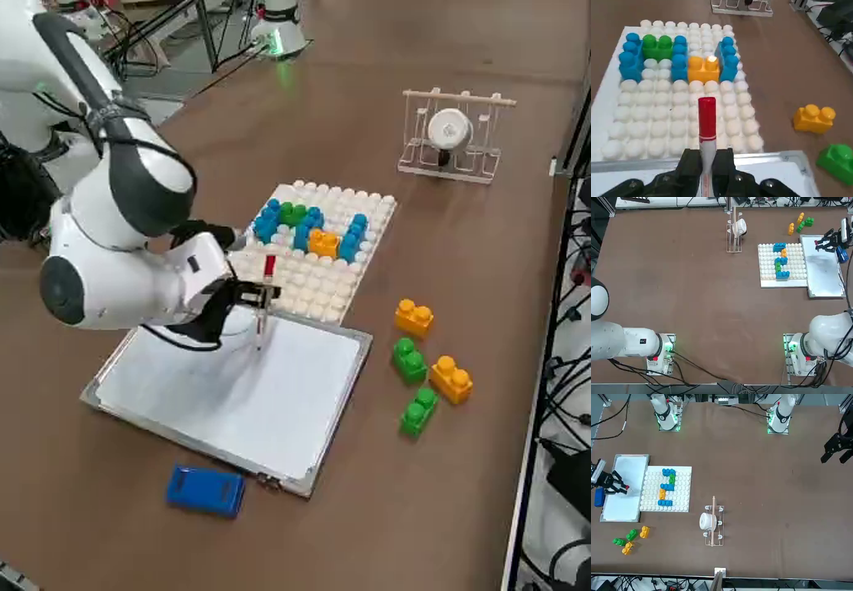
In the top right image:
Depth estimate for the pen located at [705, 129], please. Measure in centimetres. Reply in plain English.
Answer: From the viewpoint of this photo, the pen located at [705, 129] is 12.4 cm away.
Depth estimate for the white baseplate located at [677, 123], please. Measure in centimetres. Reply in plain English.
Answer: From the viewpoint of this photo, the white baseplate located at [677, 123] is 29.6 cm away.
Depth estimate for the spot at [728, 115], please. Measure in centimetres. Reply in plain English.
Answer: From the viewpoint of this photo, the spot at [728, 115] is 32.1 cm away.
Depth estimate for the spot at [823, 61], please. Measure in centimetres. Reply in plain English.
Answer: From the viewpoint of this photo, the spot at [823, 61] is 54.0 cm away.
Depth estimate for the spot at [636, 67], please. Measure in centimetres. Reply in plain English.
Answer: From the viewpoint of this photo, the spot at [636, 67] is 33.2 cm away.
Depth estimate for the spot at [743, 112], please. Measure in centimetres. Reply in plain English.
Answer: From the viewpoint of this photo, the spot at [743, 112] is 32.8 cm away.
